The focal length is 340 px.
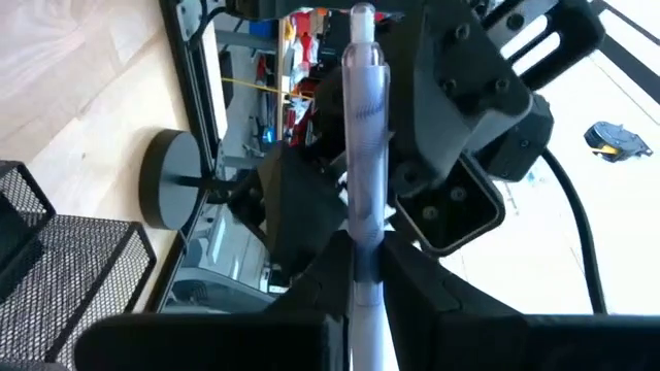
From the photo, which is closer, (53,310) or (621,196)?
(53,310)

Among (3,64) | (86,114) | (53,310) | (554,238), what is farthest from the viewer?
(554,238)

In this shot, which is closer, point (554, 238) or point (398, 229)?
point (398, 229)

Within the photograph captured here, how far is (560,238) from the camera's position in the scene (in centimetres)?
288.4

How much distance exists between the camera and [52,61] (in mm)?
274

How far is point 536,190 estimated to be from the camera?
309.6 centimetres

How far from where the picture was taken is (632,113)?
2.37m

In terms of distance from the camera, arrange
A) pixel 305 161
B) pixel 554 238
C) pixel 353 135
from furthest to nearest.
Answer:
pixel 554 238 → pixel 305 161 → pixel 353 135

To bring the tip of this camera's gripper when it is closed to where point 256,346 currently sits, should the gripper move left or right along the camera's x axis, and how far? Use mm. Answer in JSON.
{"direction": "left", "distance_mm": 19}

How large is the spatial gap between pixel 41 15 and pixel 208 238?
1347mm

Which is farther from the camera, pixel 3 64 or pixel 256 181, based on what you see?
pixel 3 64

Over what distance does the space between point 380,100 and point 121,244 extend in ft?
0.74

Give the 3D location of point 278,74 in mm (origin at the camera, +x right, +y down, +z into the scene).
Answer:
(-347, -745, 2194)

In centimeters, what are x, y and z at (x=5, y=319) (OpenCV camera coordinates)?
(-19.4, 7.9, 19.8)

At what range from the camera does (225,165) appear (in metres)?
3.17

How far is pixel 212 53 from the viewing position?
2.062 ft

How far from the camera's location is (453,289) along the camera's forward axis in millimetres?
66

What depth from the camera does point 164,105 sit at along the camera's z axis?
0.48 meters

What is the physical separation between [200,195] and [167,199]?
0.17 metres

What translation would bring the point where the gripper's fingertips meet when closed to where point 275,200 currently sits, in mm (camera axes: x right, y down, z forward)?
(-32, -13, 21)

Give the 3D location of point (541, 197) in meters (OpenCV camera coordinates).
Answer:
(1.941, 0.090, 3.051)

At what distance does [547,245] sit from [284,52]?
2734 millimetres

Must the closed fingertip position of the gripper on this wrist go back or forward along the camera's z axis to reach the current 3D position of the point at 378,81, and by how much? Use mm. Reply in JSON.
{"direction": "back", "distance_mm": 21}

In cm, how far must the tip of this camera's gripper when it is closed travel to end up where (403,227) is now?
9.6

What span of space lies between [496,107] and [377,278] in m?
0.09

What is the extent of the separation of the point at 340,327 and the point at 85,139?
0.37m

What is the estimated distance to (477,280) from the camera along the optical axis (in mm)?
3145
